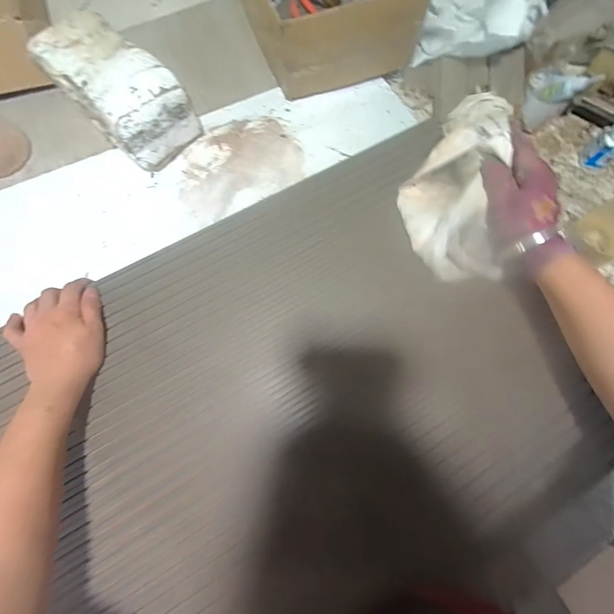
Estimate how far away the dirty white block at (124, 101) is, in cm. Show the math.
Edges: (60, 21), (182, 151)
True span: about 28.2 cm
Span in pixels = sqrt((182 - 60)^2 + (151 - 21)^2) = 178 px
Focal length: about 290 px
Depth = focal length * true span / span in pixels = 290 * 28.2 / 178 = 45.9 cm
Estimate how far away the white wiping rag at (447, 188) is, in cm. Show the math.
Edges: (467, 96), (451, 282)
True span: about 22.0 cm
Span in pixels = sqrt((467 - 451)^2 + (282 - 96)^2) = 187 px
Depth = focal length * true span / span in pixels = 290 * 22.0 / 187 = 34.1 cm
